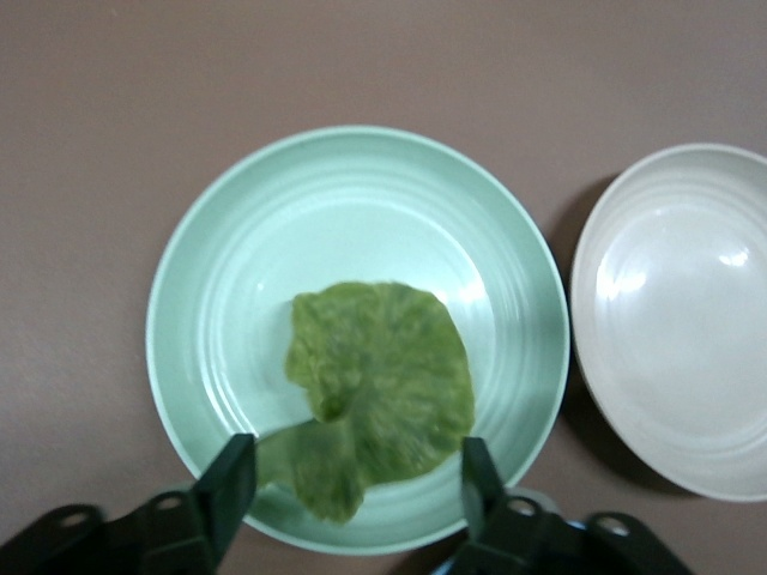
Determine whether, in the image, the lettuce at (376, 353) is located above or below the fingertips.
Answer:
above
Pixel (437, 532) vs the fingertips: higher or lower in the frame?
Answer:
lower
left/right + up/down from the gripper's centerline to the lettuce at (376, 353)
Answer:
right: 0.5 centimetres and up: 2.8 centimetres
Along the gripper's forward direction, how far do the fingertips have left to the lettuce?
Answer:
5.9 centimetres
